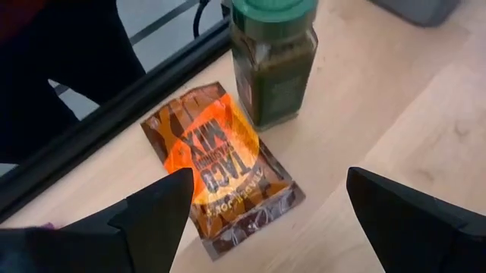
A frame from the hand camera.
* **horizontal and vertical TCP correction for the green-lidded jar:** right by 0.2 in, up by 1.9 in
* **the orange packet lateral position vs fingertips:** left by 0.9 in
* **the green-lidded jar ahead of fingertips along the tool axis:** 1.6 in
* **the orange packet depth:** 7.2 in
